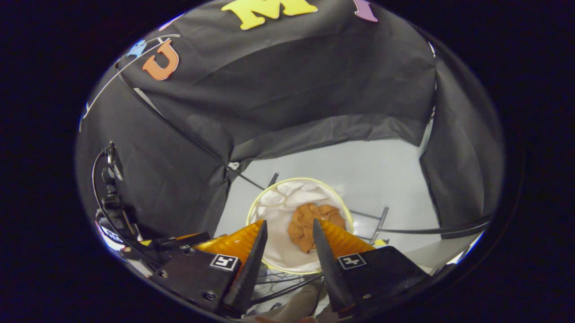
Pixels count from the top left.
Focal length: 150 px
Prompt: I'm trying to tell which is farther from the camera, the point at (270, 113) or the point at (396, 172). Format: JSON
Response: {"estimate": "point at (270, 113)"}

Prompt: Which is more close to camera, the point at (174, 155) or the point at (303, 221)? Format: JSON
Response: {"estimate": "point at (303, 221)"}

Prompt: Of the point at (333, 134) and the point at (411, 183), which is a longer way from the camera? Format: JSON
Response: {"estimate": "point at (333, 134)"}

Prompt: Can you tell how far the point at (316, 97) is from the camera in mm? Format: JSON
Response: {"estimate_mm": 714}

